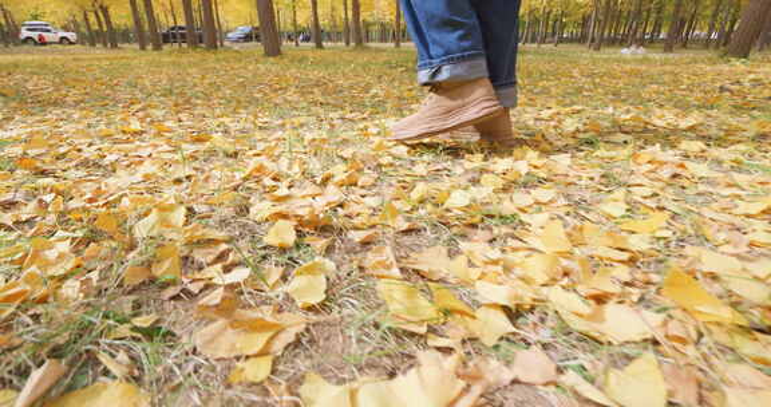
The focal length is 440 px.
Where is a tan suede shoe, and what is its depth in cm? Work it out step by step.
Location: (450, 110)
Edge pixels: (391, 137), (494, 91)
Size in the image = √((494 − 391)² + (137 − 91)²) = 113 px
Physical size ≈ 26.0 cm
Depth = focal length × physical size / size in the image = 440 × 26.0 / 113 = 101.2 cm
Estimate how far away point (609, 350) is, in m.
0.488
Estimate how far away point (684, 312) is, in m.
0.519
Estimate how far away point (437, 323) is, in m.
0.513
